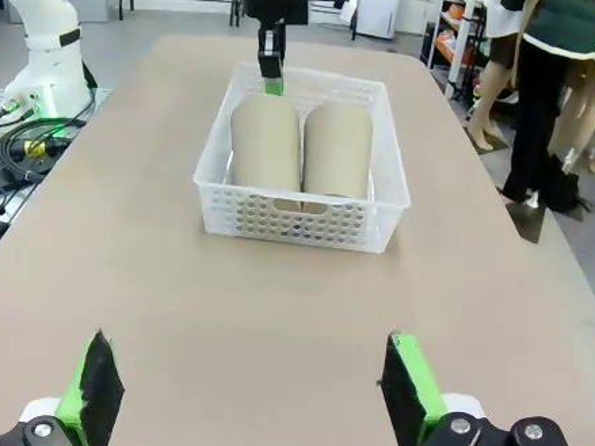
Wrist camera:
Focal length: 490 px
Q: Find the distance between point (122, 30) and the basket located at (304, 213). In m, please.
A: 3.55m
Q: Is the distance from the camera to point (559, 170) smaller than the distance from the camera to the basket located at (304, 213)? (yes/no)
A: no
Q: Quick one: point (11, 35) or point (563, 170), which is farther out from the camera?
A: point (11, 35)
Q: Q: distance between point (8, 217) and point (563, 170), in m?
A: 2.31m
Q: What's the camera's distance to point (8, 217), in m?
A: 0.69m
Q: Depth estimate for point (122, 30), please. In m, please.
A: 3.41m
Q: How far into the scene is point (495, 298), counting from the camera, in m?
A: 0.48m
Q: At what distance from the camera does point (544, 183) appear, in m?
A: 2.19m
